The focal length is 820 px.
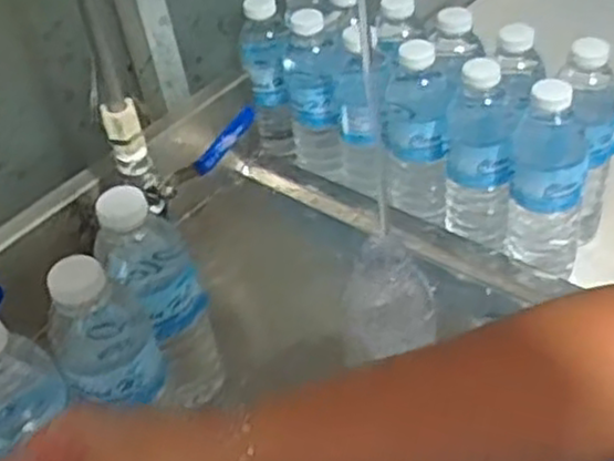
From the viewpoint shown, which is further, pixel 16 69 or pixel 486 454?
pixel 16 69

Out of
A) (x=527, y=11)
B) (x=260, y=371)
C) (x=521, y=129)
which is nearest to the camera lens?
(x=521, y=129)

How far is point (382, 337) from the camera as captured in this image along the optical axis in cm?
50.0

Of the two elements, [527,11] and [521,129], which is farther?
[527,11]

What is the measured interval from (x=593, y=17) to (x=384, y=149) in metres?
0.484

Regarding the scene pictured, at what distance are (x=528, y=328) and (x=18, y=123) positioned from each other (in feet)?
1.761

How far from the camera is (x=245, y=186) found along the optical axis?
0.840m

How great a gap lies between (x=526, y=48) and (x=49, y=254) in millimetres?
441

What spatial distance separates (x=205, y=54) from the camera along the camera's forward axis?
0.823 m

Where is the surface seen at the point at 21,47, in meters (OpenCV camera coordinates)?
(-0.250, -0.160, 0.727)

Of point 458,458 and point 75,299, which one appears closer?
point 458,458

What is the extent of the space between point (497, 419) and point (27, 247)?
461mm

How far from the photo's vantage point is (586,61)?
0.655 metres

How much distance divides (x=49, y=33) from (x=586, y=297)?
553 millimetres

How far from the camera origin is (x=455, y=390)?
37.9cm

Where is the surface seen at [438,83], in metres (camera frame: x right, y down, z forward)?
(0.117, -0.131, 0.725)

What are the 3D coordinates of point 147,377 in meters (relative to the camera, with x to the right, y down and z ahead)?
(-0.101, 0.093, 0.526)

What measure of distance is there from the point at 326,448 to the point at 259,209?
1.503ft

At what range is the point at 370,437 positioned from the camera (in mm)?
378

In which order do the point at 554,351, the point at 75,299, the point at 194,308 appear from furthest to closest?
the point at 194,308, the point at 75,299, the point at 554,351

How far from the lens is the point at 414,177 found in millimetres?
758

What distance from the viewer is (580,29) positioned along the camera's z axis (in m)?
1.056

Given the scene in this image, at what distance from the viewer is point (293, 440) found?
372 mm
